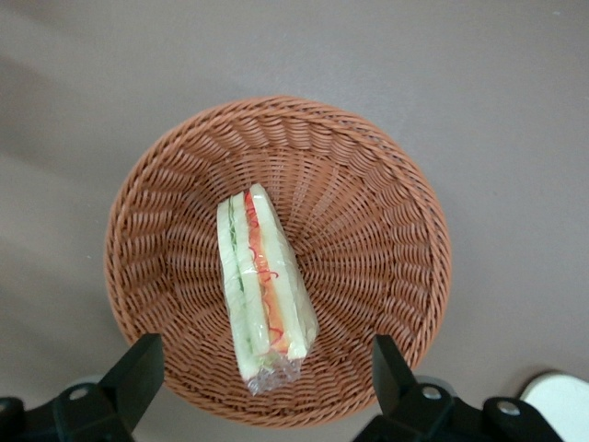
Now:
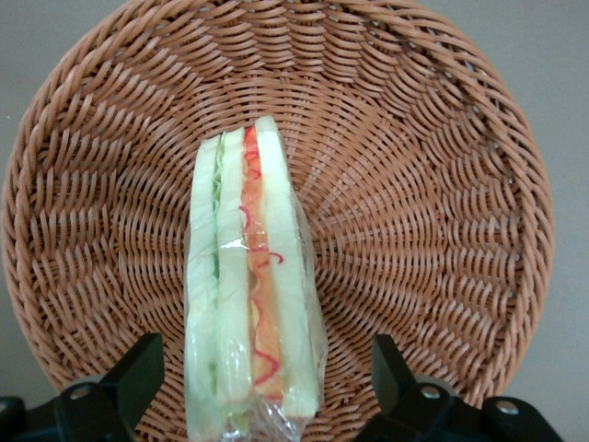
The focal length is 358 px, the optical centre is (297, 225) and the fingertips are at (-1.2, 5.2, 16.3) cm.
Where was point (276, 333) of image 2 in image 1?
[279, 317]
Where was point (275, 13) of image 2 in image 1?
[251, 123]
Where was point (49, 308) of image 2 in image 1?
[140, 324]
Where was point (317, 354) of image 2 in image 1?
[306, 325]
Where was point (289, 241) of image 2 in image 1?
[280, 264]
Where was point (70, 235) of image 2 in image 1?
[144, 277]
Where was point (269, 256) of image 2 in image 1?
[270, 274]
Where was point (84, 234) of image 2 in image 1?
[152, 274]
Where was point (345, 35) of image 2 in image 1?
[296, 128]
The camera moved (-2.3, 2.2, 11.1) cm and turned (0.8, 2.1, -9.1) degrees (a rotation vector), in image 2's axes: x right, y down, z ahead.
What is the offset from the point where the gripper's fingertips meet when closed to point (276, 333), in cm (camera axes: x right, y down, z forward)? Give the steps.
Match in image 1: (279, 317)
Lens distortion: small
Without the rotation = (279, 317) rotated by (-0.8, -2.1, 9.1) degrees = (251, 318)
Parallax in x = 251 − 276 = -25 px
Pixels from centre = 251 − 297 = -46 px
Depth = (focal length × move right − pixels from centre × move ahead) ÷ parallax = (358 × (-2.3) − (-46) × 11.1) ÷ (-25) = (-823.4 − (-510.6)) ÷ (-25) = -312.8 ÷ (-25) = 12.5 cm
Right of the camera = (x − centre x) × depth ÷ focal length = (276 − 297) × 12.5 ÷ 358 = -0.7 cm
Down from the camera = (y − centre y) × depth ÷ focal length = (333 − 225) × 12.5 ÷ 358 = 3.8 cm
Offset = (right, down, depth) − fingertips = (-0.7, 3.8, 12.5) − (-1.2, 5.2, 16.3) = (0.5, -1.4, -3.8) cm
Between the fingers? no
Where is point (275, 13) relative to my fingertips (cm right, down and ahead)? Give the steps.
Match in image 1: (251, 123)
Lens distortion: small
Without the rotation = (251, 123) rotated by (-0.8, -2.1, 9.1) degrees = (254, 121)
Parallax in y = 121 − 13 = 108 px
Pixels from centre = 121 − 225 = -104 px
Depth = (focal length × move down − pixels from centre × move ahead) ÷ parallax = (358 × 2.2 − (-104) × 11.1) ÷ 108 = (787.6 − (-1154.4)) ÷ 108 = 1942 ÷ 108 = 18.0 cm
Right of the camera = (x − centre x) × depth ÷ focal length = (275 − 297) × 18.0 ÷ 358 = -1.1 cm
Down from the camera = (y − centre y) × depth ÷ focal length = (13 − 225) × 18.0 ÷ 358 = -10.7 cm
Offset = (right, down, depth) − fingertips = (-1.1, -10.7, 18.0) − (-1.2, 5.2, 16.3) = (0.1, -15.9, 1.7) cm
Between the fingers? no
